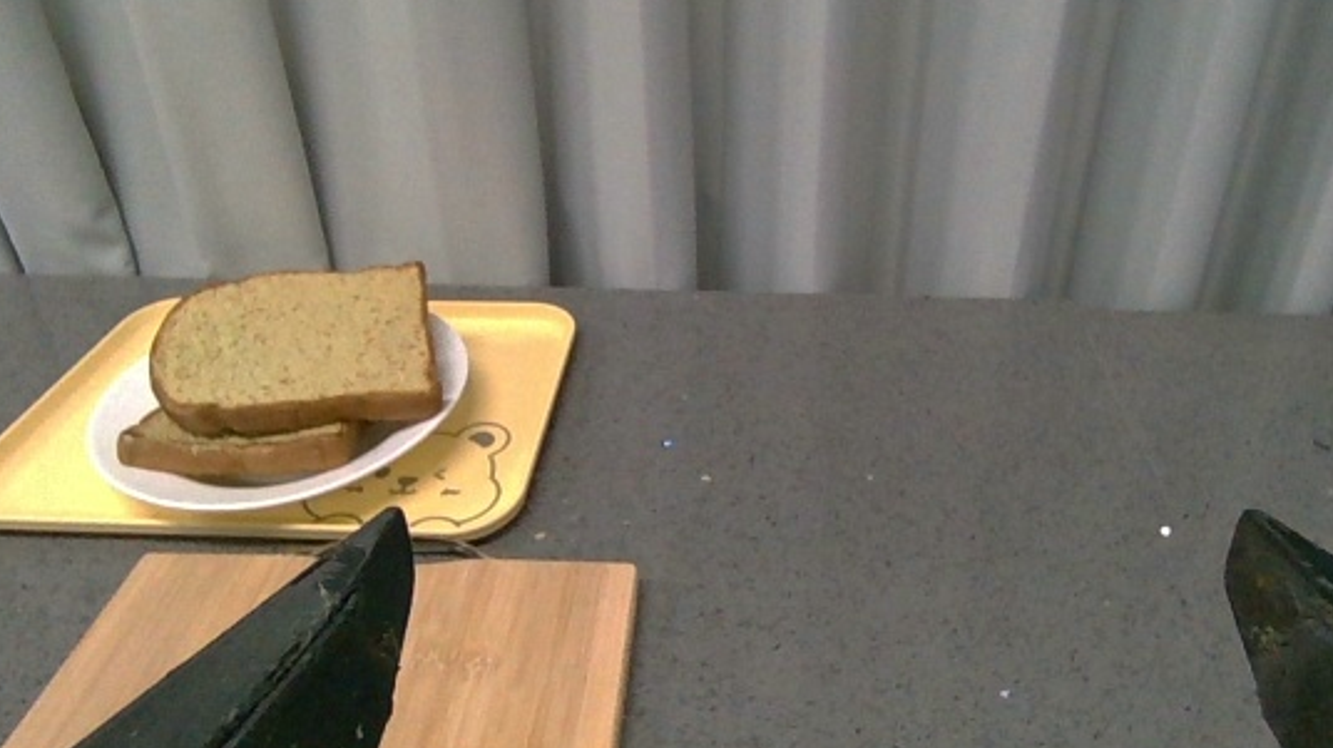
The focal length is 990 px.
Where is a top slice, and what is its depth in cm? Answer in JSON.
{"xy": [277, 351], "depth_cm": 51.9}
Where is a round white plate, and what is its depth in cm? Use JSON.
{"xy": [128, 401], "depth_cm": 56.0}
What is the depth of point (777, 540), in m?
0.499
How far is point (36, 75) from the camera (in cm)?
66.7
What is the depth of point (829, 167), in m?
0.686
